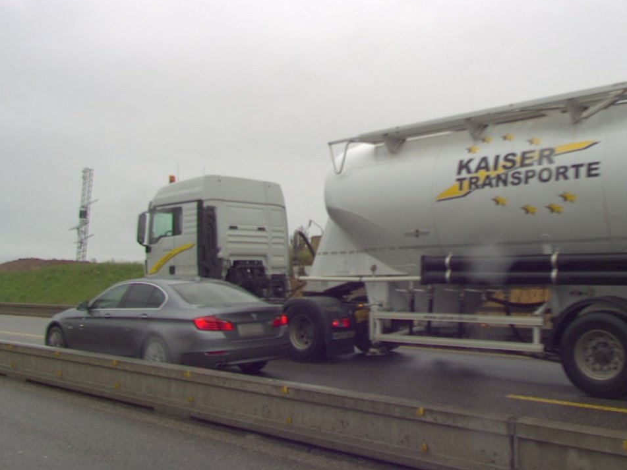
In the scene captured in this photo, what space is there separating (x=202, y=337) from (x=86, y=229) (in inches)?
2339

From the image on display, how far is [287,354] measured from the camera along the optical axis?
7337mm

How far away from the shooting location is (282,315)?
25.0 feet

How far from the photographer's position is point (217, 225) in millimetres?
12995

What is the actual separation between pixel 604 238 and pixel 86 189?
62.4 metres

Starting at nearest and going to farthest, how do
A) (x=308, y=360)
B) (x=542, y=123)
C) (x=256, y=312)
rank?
(x=308, y=360) → (x=256, y=312) → (x=542, y=123)

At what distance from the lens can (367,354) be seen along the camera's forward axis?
768 cm

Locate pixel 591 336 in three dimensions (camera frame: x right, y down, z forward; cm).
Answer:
(442, 156, 1011)

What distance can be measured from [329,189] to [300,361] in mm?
7209

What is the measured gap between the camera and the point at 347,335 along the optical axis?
7.62 metres

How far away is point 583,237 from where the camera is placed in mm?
7995

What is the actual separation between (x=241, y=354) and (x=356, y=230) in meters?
4.81

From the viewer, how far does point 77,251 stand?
2500 inches

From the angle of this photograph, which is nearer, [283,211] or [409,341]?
[409,341]

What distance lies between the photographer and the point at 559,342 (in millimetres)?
9709

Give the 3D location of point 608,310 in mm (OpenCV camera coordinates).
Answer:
(4631, 1149, 9951)

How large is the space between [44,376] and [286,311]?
384 centimetres

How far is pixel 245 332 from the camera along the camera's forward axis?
7.84 meters

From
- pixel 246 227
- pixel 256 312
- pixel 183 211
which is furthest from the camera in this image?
pixel 183 211

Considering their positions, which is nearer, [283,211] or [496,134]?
[496,134]

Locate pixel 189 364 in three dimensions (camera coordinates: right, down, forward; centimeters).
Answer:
(-158, 161, 851)

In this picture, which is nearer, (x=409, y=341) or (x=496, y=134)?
(x=496, y=134)

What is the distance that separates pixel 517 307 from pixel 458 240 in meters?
1.23
